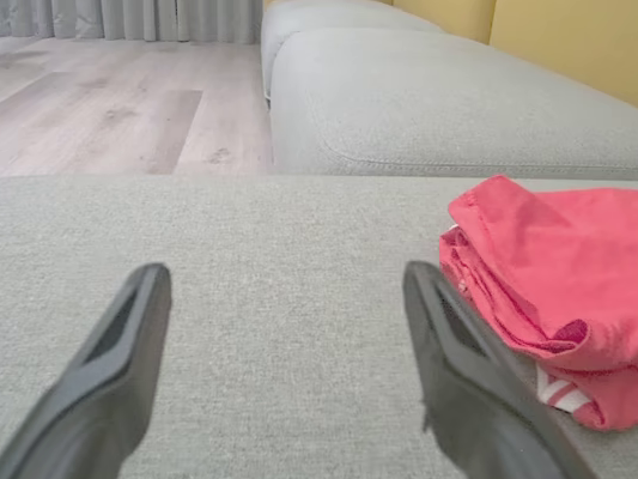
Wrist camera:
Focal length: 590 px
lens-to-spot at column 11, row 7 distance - 3.34 metres
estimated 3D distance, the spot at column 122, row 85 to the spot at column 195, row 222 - 2.23 metres
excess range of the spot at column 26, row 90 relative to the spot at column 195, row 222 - 1.83 metres
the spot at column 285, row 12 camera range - 2.17 metres
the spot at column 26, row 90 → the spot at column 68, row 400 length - 2.50 metres
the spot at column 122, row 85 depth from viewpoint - 2.40 metres
